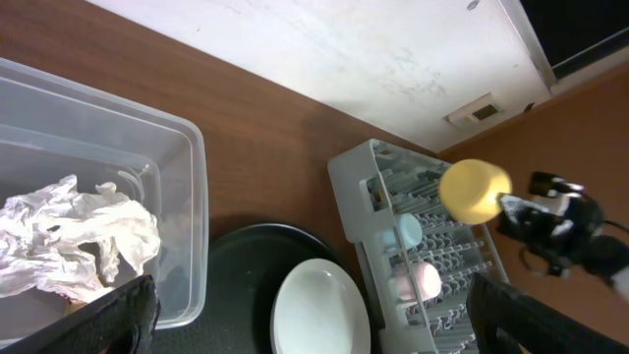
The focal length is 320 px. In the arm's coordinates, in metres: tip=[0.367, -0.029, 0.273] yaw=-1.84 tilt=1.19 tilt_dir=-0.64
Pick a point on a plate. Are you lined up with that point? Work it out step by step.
Plate: at (319, 320)
Spot straight below the gripper: (89, 352)
Error right in the image ≈ 0.274 m
Error up in the image ≈ 0.059 m
Image right, in the arm's axes = (cos(yaw), sin(yaw)) = (cos(-1.84), sin(-1.84)) = (-0.266, -0.964)
Image up, in the arm's axes = (-sin(yaw), cos(yaw)) = (0.964, -0.266)
Move = error right × image right + error up × image up = 0.274 × (-0.266, -0.964) + 0.059 × (0.964, -0.266) = (-0.016, -0.280) m
New position = tip + move = (0.367, -0.029) + (-0.016, -0.280) = (0.351, -0.309) m
Distance to move = √((-0.016)² + (-0.280)²) = 0.280 m
Lined up (within 0.02 m)? 0.280 ≥ 0.02, so no
